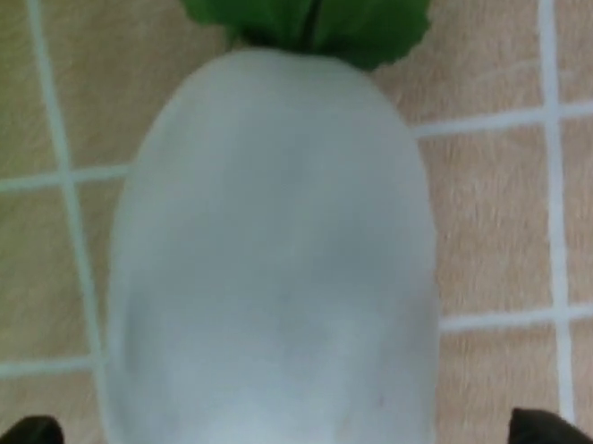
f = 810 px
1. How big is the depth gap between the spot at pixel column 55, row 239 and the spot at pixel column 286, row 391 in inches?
1.9
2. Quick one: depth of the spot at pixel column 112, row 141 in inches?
6.7
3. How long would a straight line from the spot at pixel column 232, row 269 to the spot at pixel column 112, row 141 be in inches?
2.4
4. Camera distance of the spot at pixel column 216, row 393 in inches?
5.0
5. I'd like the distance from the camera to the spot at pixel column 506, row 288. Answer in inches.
6.8
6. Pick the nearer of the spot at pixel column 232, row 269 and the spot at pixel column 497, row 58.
spot at pixel column 232, row 269
